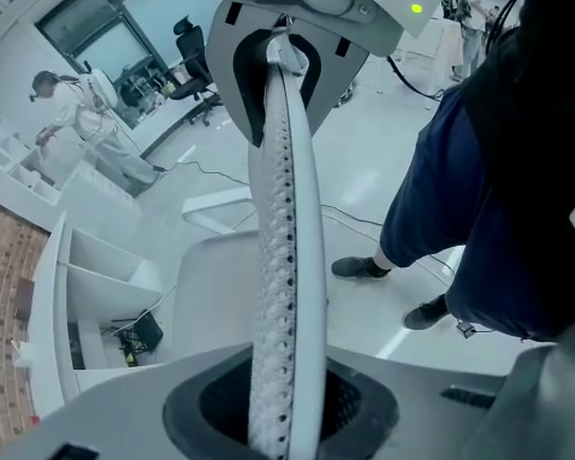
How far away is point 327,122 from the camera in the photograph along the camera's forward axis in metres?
1.426

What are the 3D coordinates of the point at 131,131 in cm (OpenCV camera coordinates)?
(-206.9, -142.3, 185.5)

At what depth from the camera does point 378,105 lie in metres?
1.426

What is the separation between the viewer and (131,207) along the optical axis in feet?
4.506

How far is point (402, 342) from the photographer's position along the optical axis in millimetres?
640

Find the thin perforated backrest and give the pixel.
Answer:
(276, 249)

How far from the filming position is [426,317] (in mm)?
623

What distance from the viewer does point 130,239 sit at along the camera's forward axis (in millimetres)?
1353

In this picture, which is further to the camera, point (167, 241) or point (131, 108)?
point (131, 108)

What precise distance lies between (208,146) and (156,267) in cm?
128.5

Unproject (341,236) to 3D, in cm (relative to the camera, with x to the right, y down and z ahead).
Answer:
(28.0, 3.2, 93.9)

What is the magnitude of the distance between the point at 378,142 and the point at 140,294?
6.198 feet

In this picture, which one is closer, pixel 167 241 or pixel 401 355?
pixel 401 355

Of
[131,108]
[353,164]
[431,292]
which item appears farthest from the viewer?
[131,108]

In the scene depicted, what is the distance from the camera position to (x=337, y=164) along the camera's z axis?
1.180m

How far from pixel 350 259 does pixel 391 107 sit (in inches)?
58.92

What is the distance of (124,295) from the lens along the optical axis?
779 millimetres

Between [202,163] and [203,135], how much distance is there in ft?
1.761
